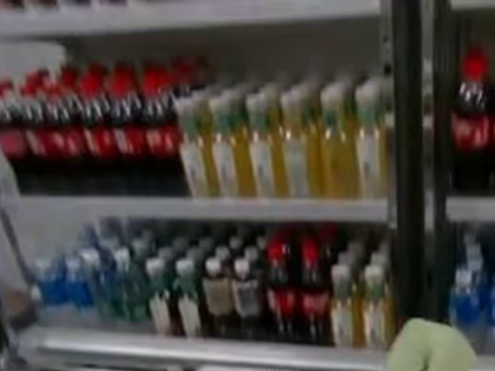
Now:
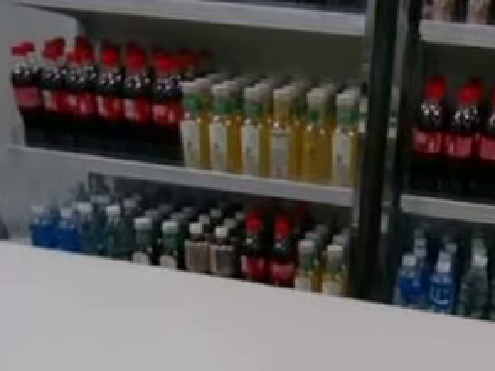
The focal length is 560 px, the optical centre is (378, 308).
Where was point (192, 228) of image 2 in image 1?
[209, 266]
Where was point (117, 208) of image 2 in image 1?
[125, 253]
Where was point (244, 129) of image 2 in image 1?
[253, 145]
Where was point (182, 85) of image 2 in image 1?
[177, 103]
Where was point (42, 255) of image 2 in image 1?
out of view
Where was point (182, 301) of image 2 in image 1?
out of view
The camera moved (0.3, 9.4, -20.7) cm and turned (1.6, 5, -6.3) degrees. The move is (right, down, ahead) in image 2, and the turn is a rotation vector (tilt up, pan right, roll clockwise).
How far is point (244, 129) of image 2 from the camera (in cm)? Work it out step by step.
Same point in image 1: (253, 145)
Lens distortion: small
With the camera's turn undone = (253, 145) rotated by (-1.6, -5, 6.3) degrees = (220, 143)
Parallax in x = 220 - 244 = -24 px
Pixels from centre = 220 - 378 = -158 px
Depth = (focal length * move right - pixels from centre * move ahead) / parallax = (560 * 0.3 - (-158) * (-20.7)) / (-24) = (168 - 3270.6) / (-24) = -3102.6 / (-24) = 129.3 cm
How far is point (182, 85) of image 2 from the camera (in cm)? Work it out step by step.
Same point in image 1: (177, 103)
Lens distortion: small
With the camera's turn undone = (177, 103) rotated by (-1.6, -5, 6.3) degrees = (146, 90)
Parallax in x = 146 - 182 = -36 px
Pixels from centre = 146 - 378 = -232 px
Depth = (focal length * move right - pixels from centre * move ahead) / parallax = (560 * 0.3 - (-232) * (-20.7)) / (-36) = (168 - 4802.4) / (-36) = -4634.4 / (-36) = 128.7 cm
